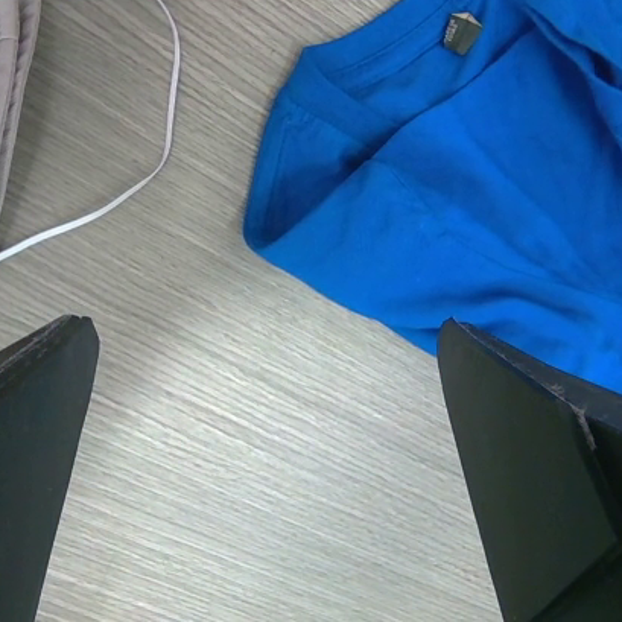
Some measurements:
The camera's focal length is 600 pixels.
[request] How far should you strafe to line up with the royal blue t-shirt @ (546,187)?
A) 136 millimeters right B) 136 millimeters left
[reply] A
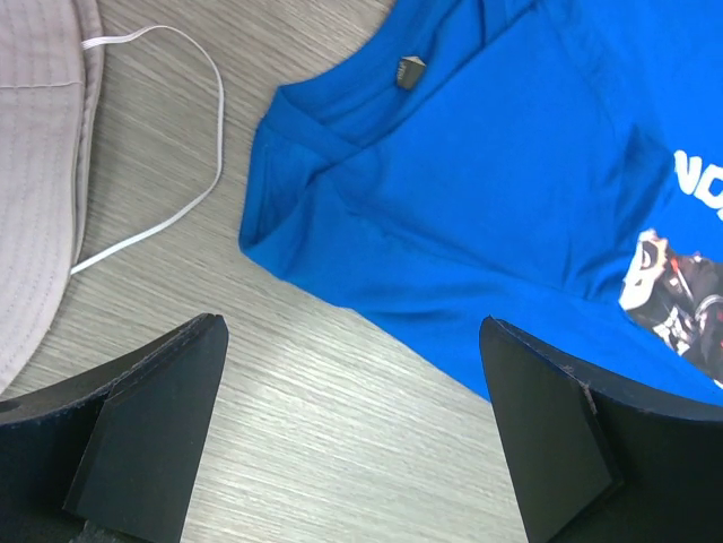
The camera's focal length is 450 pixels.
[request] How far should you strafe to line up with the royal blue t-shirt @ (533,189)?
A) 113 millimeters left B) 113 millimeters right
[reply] B
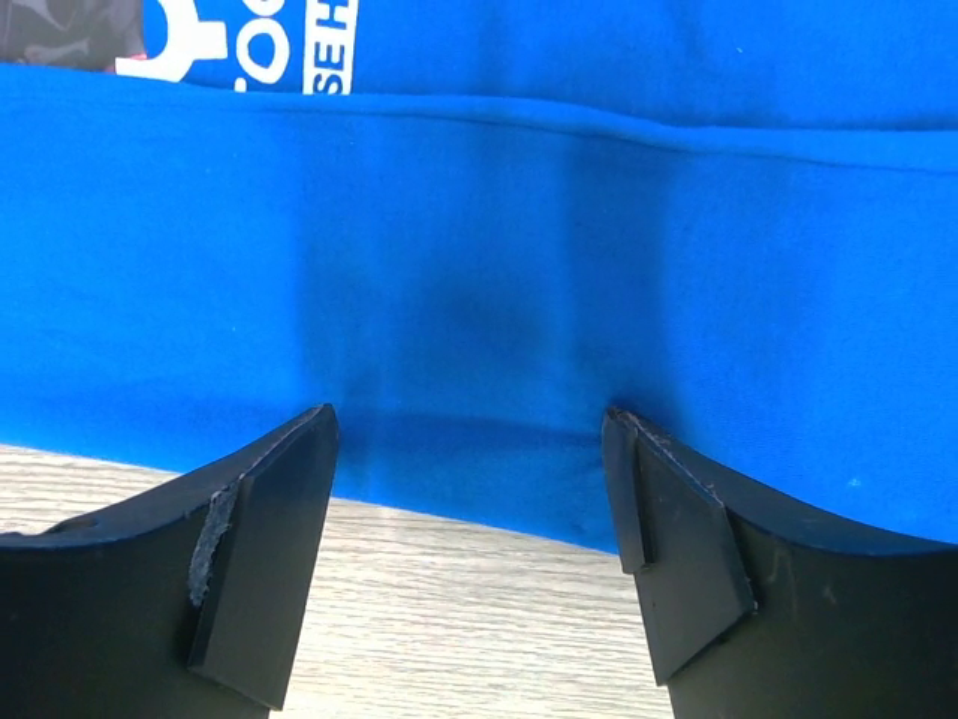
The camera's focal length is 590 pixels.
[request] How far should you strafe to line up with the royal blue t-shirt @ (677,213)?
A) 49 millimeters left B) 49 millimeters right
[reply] B
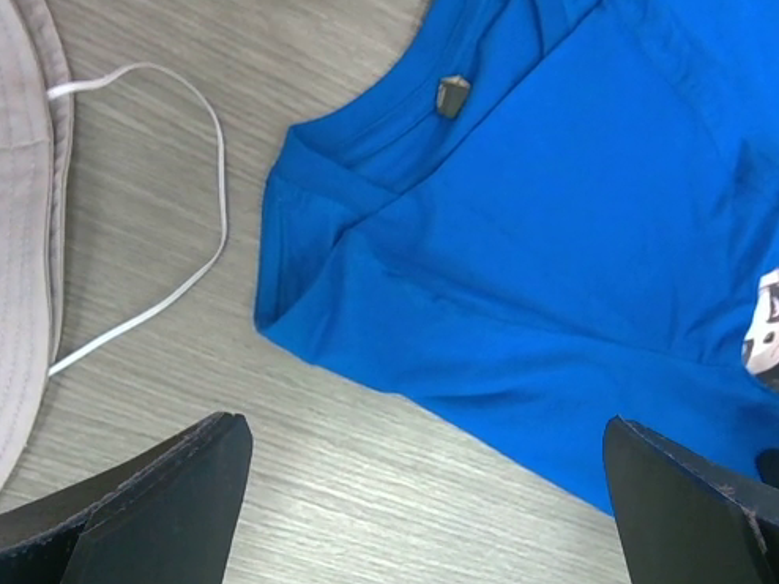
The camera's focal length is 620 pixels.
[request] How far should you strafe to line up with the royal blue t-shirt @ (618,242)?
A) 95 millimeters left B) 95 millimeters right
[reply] B
